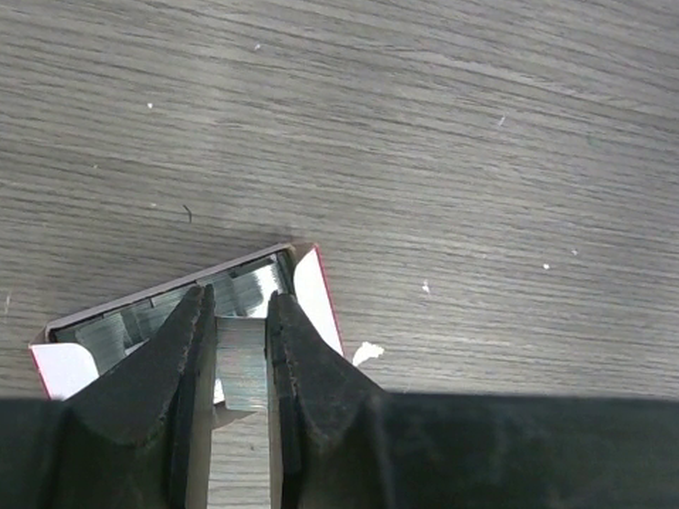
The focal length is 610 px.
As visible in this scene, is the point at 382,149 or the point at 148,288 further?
the point at 382,149

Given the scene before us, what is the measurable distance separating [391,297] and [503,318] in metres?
0.042

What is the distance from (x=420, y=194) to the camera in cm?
18.8

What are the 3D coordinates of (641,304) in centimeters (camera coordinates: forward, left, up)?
(23.2, -10.4, -1.7)

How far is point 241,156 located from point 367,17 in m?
0.053

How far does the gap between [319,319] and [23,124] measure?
0.092 meters

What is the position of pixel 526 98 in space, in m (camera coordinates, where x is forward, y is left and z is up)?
(0.197, -0.057, 0.048)

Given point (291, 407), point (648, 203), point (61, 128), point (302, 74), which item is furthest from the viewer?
point (648, 203)

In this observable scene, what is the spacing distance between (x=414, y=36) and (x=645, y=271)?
0.394ft

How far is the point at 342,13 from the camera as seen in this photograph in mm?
168

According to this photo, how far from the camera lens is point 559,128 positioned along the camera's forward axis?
0.204 m

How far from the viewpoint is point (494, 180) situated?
198 mm

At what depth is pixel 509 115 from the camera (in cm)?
19.6

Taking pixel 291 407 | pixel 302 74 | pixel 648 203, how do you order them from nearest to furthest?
pixel 291 407, pixel 302 74, pixel 648 203

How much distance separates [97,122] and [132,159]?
0.013 metres

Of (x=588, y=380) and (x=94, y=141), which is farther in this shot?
(x=588, y=380)

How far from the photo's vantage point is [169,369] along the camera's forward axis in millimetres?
92

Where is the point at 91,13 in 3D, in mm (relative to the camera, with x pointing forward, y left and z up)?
(142, 61, 60)

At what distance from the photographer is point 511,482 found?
0.033 m

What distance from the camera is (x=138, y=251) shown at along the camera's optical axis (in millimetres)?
157

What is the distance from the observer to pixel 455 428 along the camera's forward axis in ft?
0.113

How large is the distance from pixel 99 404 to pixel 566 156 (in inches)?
6.85

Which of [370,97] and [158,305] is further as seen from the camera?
[370,97]
